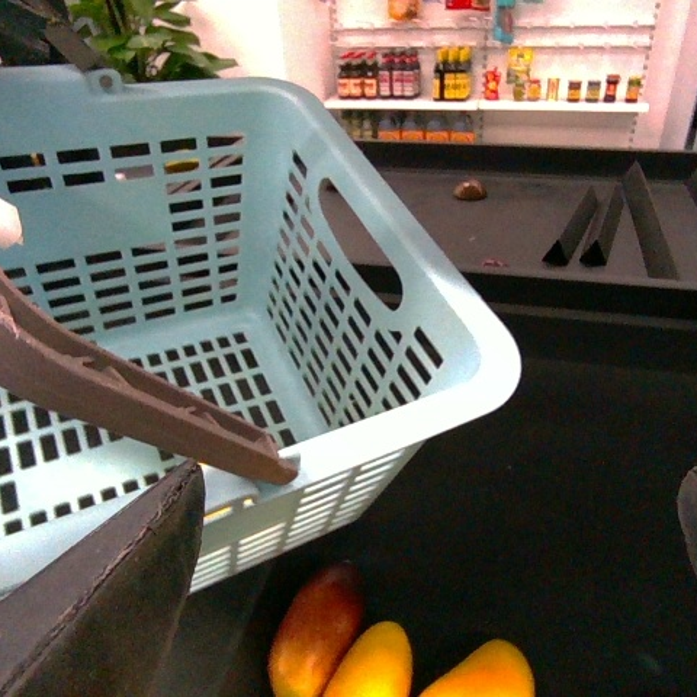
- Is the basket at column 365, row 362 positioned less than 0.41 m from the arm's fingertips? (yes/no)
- yes
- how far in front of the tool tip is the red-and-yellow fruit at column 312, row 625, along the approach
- approximately 0.203 m
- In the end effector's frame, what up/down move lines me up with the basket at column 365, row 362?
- 0.126 m down
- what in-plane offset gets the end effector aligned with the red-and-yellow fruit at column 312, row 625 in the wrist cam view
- 0.071 m left, 0.331 m down
